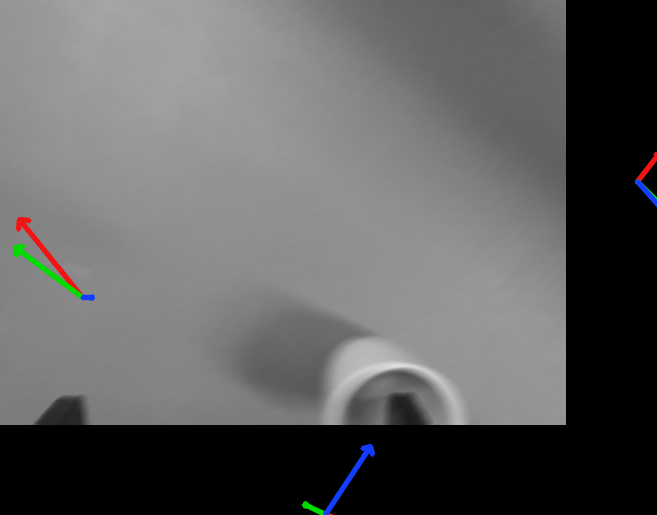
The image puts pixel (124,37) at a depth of 40 cm.
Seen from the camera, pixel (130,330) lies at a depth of 40 cm.
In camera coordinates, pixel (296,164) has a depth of 40 cm.
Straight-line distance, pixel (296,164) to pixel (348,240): 7 cm.
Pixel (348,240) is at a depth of 40 cm.
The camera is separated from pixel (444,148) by 40 cm.
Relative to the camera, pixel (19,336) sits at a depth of 40 cm.
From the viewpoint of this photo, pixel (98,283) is 40 cm away.
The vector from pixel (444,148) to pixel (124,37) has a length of 26 cm.
